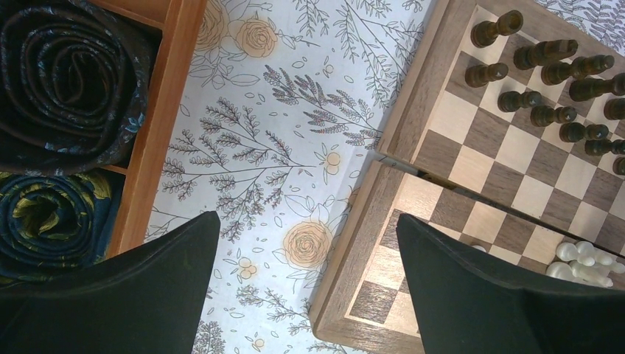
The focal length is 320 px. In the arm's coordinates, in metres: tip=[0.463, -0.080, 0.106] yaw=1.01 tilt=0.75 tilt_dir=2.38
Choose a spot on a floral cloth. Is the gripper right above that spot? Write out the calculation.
Floral cloth: pixel (300, 66)
Going straight down, the gripper lands at: (288, 187)
Gap right in the image ≈ 0.010 m
Gap up in the image ≈ 0.090 m
Image right, in the arm's axes = (cos(yaw), sin(yaw)) = (cos(1.01), sin(1.01)) = (0.532, 0.847)
Image up, in the arm's axes = (-sin(yaw), cos(yaw)) = (-0.847, 0.532)
Move = gap right · image right + gap up · image up = 0.010 · (0.532, 0.847) + 0.090 · (-0.847, 0.532) = (-0.071, 0.056) m
Goal = tip + move = (0.463, -0.080) + (-0.071, 0.056) = (0.392, -0.024) m
Length of the move = √((-0.071)² + 0.056²) = 0.090 m
Lined up (within 0.02 m)? 0.090 ≥ 0.02, so no
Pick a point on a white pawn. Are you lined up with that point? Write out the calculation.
White pawn: pixel (584, 246)
Going straight down, the gripper lands at: (288, 187)
Gap right in the image ≈ 0.244 m
Gap up in the image ≈ -0.051 m
Image right, in the arm's axes = (cos(yaw), sin(yaw)) = (cos(1.01), sin(1.01)) = (0.532, 0.847)
Image up, in the arm's axes = (-sin(yaw), cos(yaw)) = (-0.847, 0.532)
Move = gap right · image right + gap up · image up = 0.244 · (0.532, 0.847) + (-0.051) · (-0.847, 0.532) = (0.173, 0.180) m
Goal = tip + move = (0.463, -0.080) + (0.173, 0.180) = (0.636, 0.100) m
Length of the move = √(0.173² + 0.180²) = 0.250 m
Lined up (within 0.02 m)? 0.250 ≥ 0.02, so no
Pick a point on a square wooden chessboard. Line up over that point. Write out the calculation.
Square wooden chessboard: pixel (478, 145)
Going straight down, the gripper lands at: (288, 187)
Gap right in the image ≈ 0.141 m
Gap up in the image ≈ 0.033 m
Image right, in the arm's axes = (cos(yaw), sin(yaw)) = (cos(1.01), sin(1.01)) = (0.532, 0.847)
Image up, in the arm's axes = (-sin(yaw), cos(yaw)) = (-0.847, 0.532)
Move = gap right · image right + gap up · image up = 0.141 · (0.532, 0.847) + 0.033 · (-0.847, 0.532) = (0.047, 0.137) m
Goal = tip + move = (0.463, -0.080) + (0.047, 0.137) = (0.510, 0.057) m
Length of the move = √(0.047² + 0.137²) = 0.145 m
Lined up already (within 0.02 m)? 0.145 ≥ 0.02, so no
